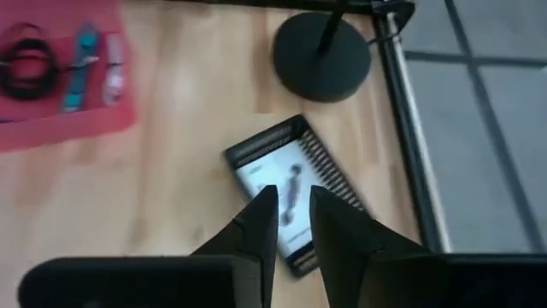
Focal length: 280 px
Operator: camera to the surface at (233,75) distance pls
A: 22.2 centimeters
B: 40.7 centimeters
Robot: B
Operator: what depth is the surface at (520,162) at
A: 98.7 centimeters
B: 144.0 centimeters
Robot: B
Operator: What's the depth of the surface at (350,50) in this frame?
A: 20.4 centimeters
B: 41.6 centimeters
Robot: B
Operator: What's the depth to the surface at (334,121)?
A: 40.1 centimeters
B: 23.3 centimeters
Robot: A
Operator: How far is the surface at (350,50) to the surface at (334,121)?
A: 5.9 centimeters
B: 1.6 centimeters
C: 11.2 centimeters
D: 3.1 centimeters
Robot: C
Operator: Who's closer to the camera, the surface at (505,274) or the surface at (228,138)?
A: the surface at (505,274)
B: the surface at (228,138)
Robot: A
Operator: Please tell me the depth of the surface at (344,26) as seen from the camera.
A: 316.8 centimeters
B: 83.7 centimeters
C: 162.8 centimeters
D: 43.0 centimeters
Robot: D
